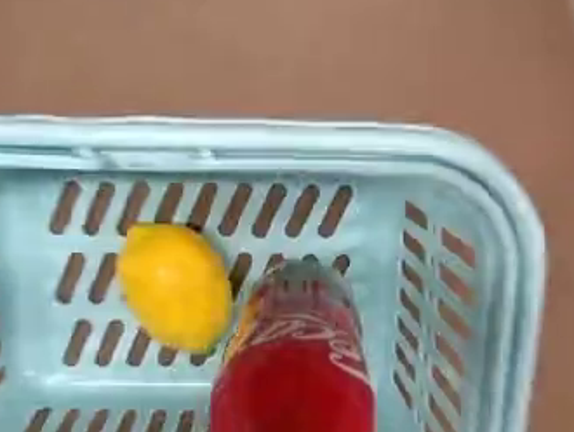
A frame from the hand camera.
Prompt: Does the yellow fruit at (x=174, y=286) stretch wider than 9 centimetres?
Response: No

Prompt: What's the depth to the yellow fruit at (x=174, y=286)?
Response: About 39.6 centimetres

